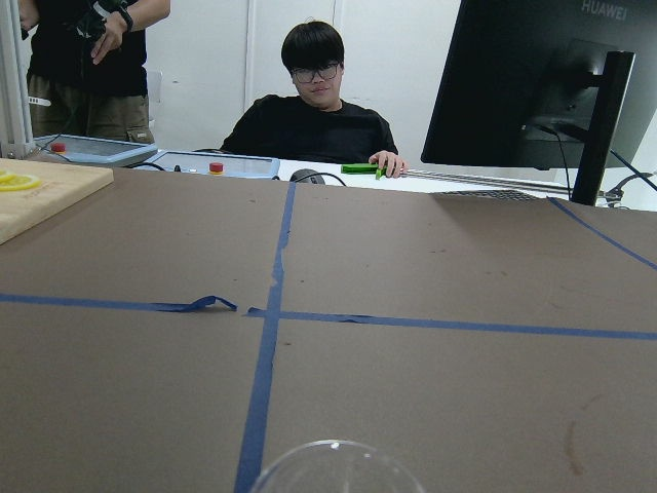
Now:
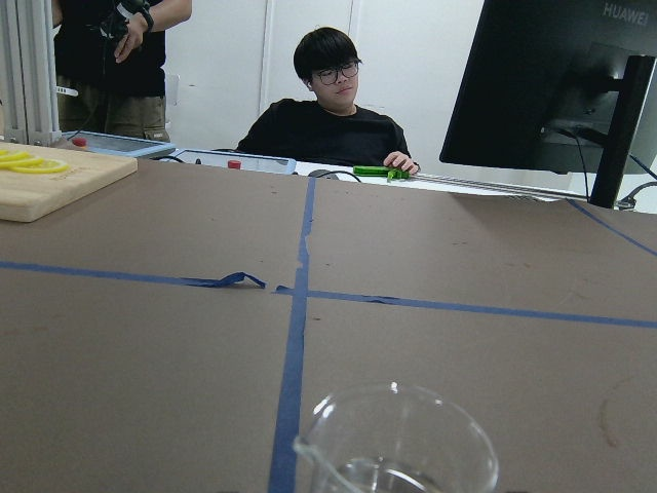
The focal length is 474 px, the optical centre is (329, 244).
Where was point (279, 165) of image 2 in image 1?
[263, 165]
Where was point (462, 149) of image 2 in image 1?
[444, 148]
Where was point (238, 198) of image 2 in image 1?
[215, 209]
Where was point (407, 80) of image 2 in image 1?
[392, 72]
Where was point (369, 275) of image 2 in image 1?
[343, 291]
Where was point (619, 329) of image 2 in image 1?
[592, 341]
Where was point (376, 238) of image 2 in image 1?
[353, 249]
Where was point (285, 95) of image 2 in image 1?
[270, 90]
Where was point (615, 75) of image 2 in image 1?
[594, 71]
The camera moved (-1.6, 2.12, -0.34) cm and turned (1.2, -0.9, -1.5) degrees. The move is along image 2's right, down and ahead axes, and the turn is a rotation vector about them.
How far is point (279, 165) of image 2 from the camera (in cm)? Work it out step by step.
In image 1: (263, 165)
Lens distortion: small
With the camera's turn undone = (263, 165) rotated by (-1.2, 0.9, 1.5) degrees = (273, 174)
Disparity in y = 174 - 165 = 9 px, too small to triangulate
Estimated depth: about 114.1 cm
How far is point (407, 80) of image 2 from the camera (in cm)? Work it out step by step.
In image 1: (392, 72)
Lens distortion: small
With the camera's turn undone = (392, 72) rotated by (-1.2, 0.9, 1.5) degrees = (403, 85)
Disparity in y = 85 - 80 = 5 px, too small to triangulate
Estimated depth: about 251.1 cm
